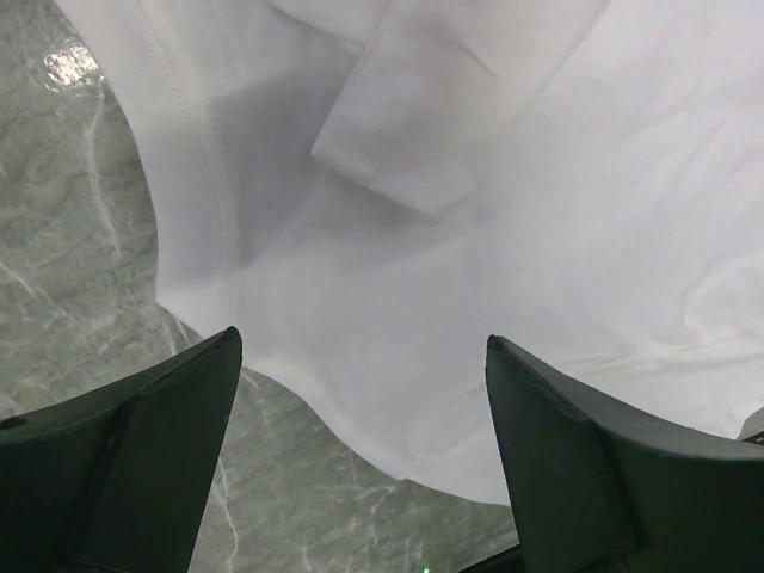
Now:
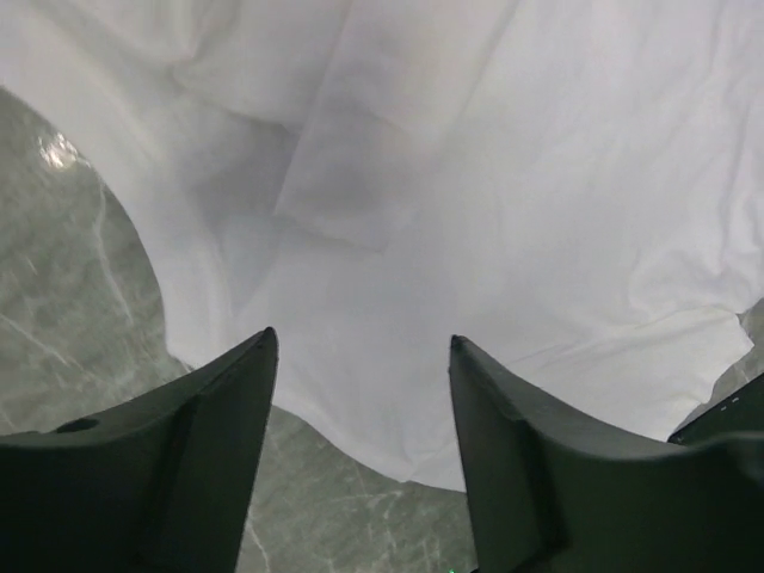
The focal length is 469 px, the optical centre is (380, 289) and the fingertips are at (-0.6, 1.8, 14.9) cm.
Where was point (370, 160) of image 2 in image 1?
[441, 102]
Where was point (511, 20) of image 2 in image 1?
out of view
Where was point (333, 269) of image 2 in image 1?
[369, 230]
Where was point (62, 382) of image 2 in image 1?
[26, 315]
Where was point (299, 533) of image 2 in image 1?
[276, 516]
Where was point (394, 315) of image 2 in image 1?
[429, 298]
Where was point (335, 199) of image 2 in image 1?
[388, 144]
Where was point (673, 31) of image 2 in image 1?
out of view
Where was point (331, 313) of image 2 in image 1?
[355, 282]
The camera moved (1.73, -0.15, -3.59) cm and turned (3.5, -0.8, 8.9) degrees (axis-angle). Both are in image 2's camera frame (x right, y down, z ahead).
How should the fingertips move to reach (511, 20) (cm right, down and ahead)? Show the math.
Match in image 1: out of view, so can't triangulate
Depth by eye ≈ 19.8 cm
Right of the camera ≈ 5.6 cm
Down from the camera ≈ -11.5 cm
Offset = (right, down, depth) - fingertips = (5.6, -11.5, 19.8) - (-0.6, 1.8, 14.9) = (6.2, -13.3, 4.9) cm
Between the fingers? no
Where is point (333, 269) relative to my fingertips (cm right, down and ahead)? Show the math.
Match in image 1: (369, 230)
Lens distortion: small
Corrected for the turn = (369, 230) rotated by (-3.5, 0.8, -8.9) degrees = (369, 261)
Parallax in x = 369 - 333 = 36 px
Pixels from centre = 369 - 380 = -11 px
Depth = (focal length · move right - pixels from centre · move ahead) / parallax = (469 · 1.73 - (-11) · (-3.59)) / 36 = (811.37 - 39.49) / 36 = 771.88 / 36 = 21.4 cm
Right of the camera = (x - centre x) · depth / focal length = (333 - 380) · 21.4 / 469 = -2.1 cm
Down from the camera = (y - centre y) · depth / focal length = (269 - 289) · 21.4 / 469 = -0.9 cm
Offset = (right, down, depth) - fingertips = (-2.1, -0.9, 21.4) - (-0.6, 1.8, 14.9) = (-1.5, -2.7, 6.5) cm
Between the fingers? no
